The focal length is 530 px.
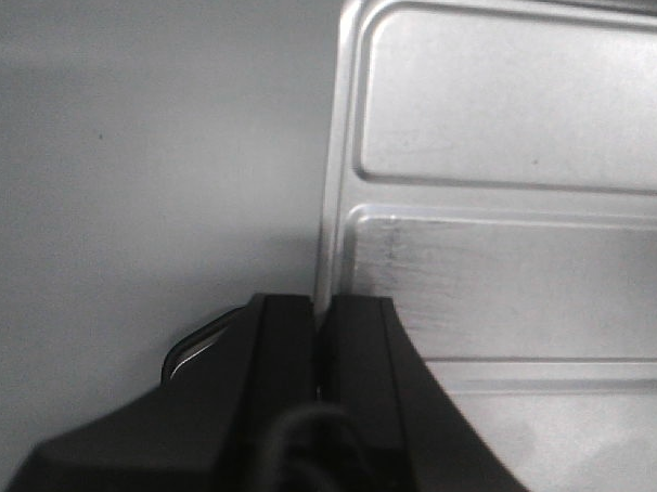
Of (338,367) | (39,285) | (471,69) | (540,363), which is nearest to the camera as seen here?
(338,367)

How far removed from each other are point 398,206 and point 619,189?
5.9cm

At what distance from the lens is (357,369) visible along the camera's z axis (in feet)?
0.29

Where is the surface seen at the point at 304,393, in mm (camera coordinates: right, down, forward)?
(-4, 24, 89)

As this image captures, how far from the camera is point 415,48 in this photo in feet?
0.41

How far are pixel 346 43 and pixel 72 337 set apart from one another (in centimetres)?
90.1

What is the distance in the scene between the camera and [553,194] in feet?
0.46

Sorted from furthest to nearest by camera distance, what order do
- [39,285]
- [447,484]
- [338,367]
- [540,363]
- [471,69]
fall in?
[39,285], [540,363], [471,69], [338,367], [447,484]

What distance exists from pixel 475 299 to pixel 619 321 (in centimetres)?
4.3

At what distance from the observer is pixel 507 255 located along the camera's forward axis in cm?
14.0

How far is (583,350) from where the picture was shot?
0.15 meters

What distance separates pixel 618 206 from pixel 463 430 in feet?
0.31

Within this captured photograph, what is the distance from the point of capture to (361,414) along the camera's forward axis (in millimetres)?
79

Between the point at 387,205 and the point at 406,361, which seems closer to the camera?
the point at 406,361

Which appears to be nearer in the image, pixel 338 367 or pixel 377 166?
pixel 338 367

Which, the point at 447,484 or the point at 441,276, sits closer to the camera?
the point at 447,484

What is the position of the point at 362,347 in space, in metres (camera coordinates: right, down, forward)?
(0.006, 0.018, 0.097)

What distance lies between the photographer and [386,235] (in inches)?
5.47

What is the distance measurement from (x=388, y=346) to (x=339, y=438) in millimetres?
25

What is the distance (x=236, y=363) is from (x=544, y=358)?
0.10 meters

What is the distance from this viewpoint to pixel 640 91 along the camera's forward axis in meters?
0.14

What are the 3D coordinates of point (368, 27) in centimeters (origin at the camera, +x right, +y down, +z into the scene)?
(1.0, -5.4, 12.9)

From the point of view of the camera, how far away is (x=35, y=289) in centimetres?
89.7
